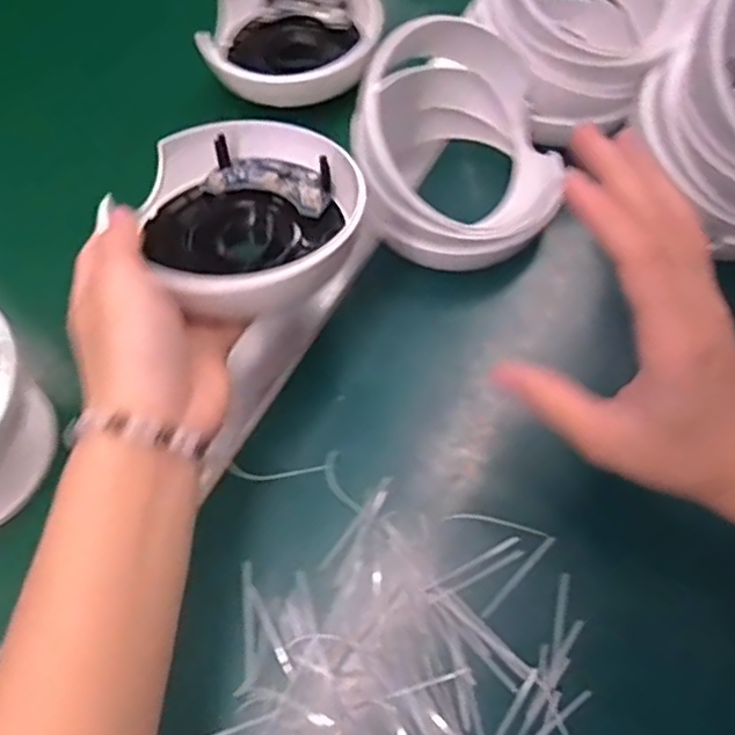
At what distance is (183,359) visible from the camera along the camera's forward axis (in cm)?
26.7

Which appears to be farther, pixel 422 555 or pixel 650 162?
pixel 422 555

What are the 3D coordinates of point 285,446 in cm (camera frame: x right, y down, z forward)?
(-4.2, 4.1, 36.3)

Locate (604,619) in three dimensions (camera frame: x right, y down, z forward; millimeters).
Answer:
(114, 121, 341)

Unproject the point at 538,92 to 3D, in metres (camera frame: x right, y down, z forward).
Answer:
(0.100, -0.160, 0.408)

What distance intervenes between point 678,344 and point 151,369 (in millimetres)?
185

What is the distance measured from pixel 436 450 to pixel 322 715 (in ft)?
0.434

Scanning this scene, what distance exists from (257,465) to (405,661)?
0.387ft

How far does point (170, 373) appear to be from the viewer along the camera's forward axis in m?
0.256

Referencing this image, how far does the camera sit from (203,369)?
0.278m

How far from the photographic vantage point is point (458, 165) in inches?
17.95

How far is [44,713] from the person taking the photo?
0.205 meters

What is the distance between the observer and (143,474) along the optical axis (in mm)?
238

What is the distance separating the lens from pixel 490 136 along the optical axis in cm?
43.5

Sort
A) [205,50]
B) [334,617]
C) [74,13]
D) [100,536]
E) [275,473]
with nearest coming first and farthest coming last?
[100,536] < [334,617] < [275,473] < [205,50] < [74,13]

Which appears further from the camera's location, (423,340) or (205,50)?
(205,50)

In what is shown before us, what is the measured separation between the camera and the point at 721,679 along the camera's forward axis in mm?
324

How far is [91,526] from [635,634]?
254mm

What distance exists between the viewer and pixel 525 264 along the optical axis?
1.276 feet

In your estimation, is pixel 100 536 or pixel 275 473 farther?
pixel 275 473

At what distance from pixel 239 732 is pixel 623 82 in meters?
0.386

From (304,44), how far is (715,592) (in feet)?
1.372

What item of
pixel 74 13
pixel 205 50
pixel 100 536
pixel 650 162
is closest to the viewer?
pixel 100 536
